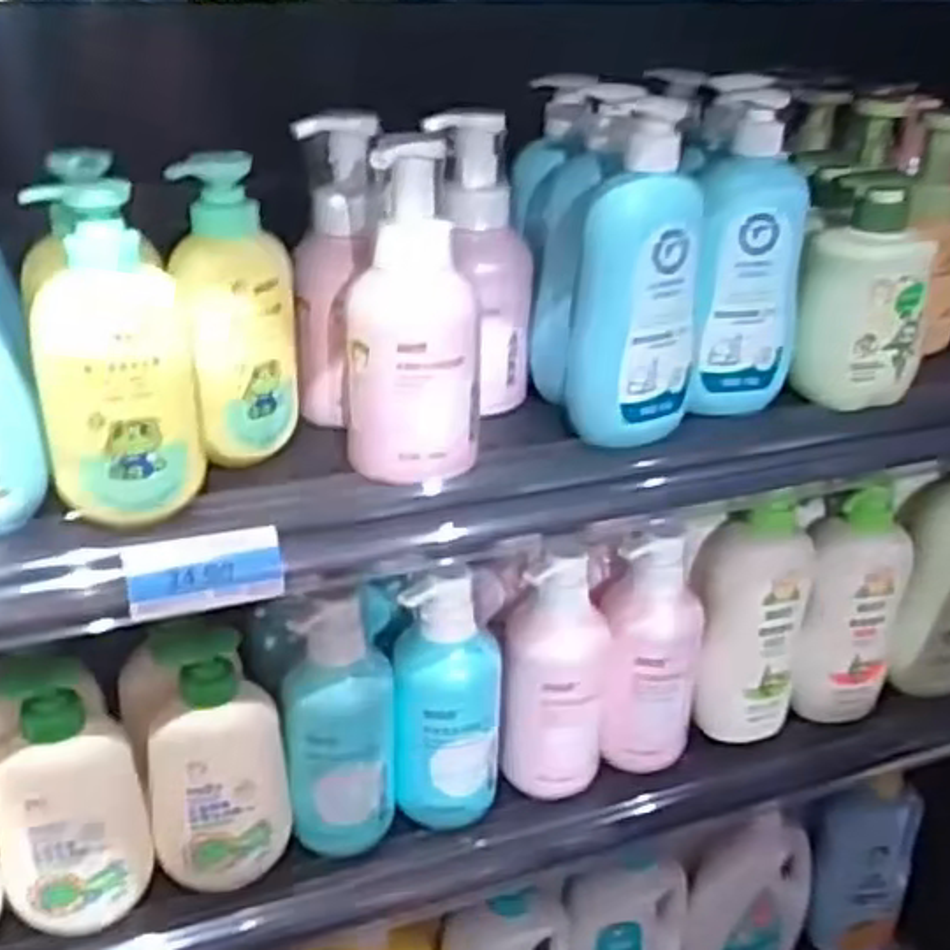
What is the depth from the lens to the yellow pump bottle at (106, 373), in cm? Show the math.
Opposite edges: (91, 182), (133, 528)
True size across the line of sight ~ 17.5 cm
Size in pixels = sqrt((133 - 91)**2 + (528 - 182)**2) = 349 px
Focal length ~ 1060 px
Distance from the camera = focal length * true size / size in pixels = 1060 * 17.5 / 349 = 53.2 cm
